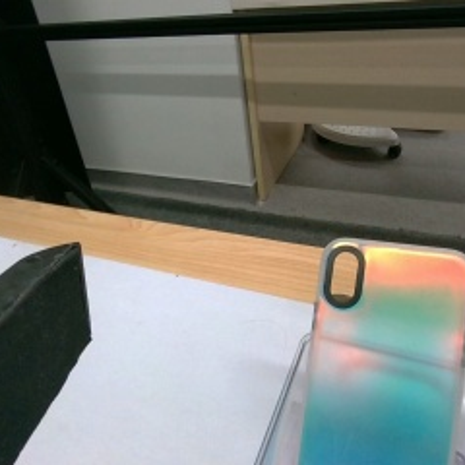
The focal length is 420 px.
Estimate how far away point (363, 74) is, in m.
1.21
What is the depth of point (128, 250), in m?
0.47
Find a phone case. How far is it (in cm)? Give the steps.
Location: (388, 336)
Opposite edges: (310, 348), (461, 368)
Apparent size = √((461 - 310)² + (368 - 348)²) = 152 px
Actual size ≈ 7.1 cm
Distance from the camera = focal length × actual size / apparent size = 420 × 7.1 / 152 = 19.6 cm
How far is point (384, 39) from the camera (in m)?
1.12
